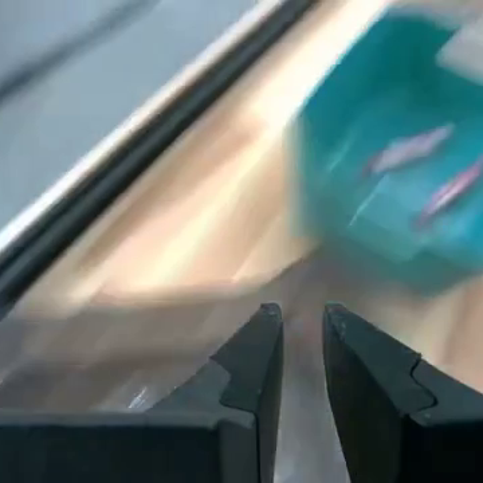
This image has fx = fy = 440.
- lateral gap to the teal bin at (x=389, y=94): 9.6 cm to the right
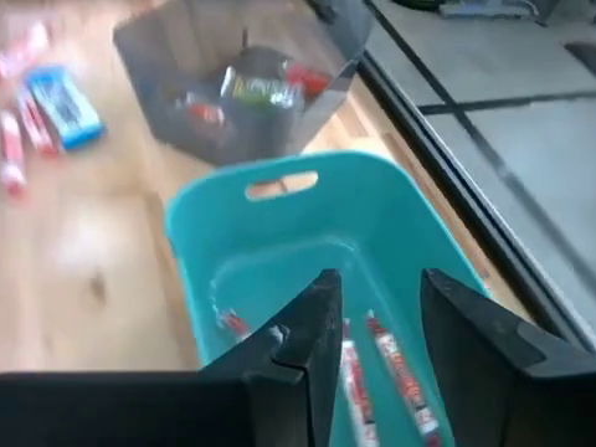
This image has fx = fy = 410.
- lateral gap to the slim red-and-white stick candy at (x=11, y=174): 24.3 cm to the left
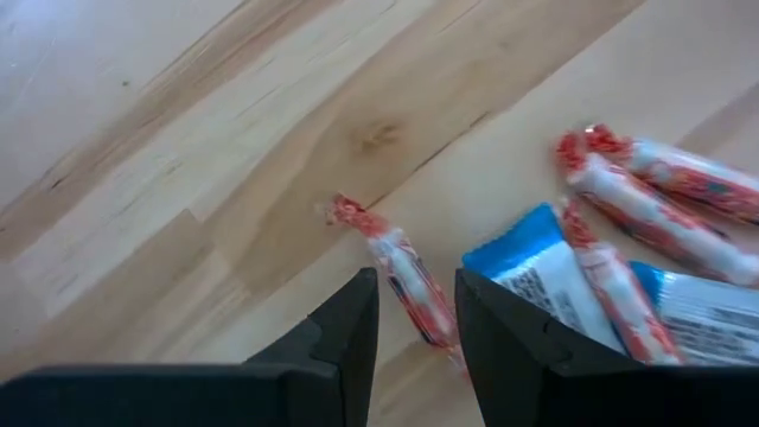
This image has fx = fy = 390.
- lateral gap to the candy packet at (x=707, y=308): 8.7 cm to the right
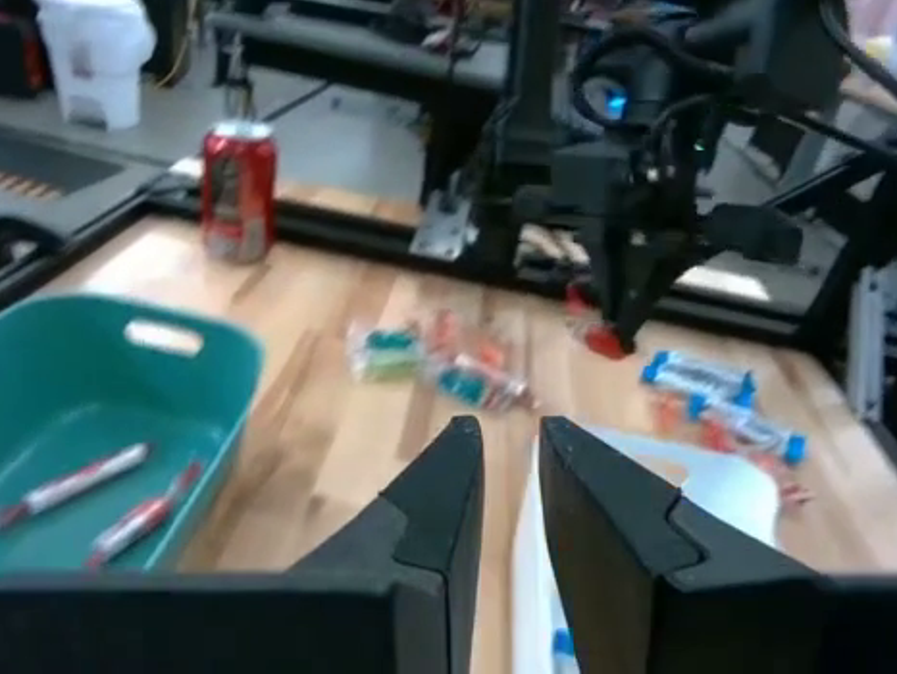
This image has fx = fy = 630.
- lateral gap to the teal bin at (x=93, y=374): 23.9 cm to the left
